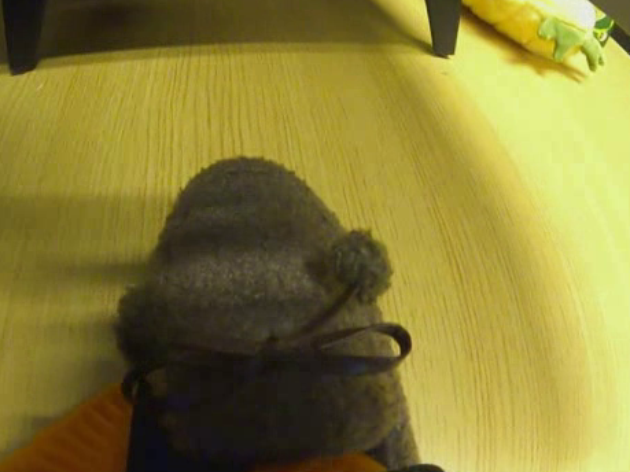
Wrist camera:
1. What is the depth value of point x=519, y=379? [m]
0.093 m, roughly.
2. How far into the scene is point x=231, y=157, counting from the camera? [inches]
It's 4.1 in away.
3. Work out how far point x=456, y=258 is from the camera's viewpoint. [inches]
It's about 4.1 in away.
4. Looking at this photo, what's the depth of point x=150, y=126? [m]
0.104 m, roughly.
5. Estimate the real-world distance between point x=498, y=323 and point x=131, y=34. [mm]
Best guess: 142 mm.
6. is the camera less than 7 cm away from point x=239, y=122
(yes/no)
No.
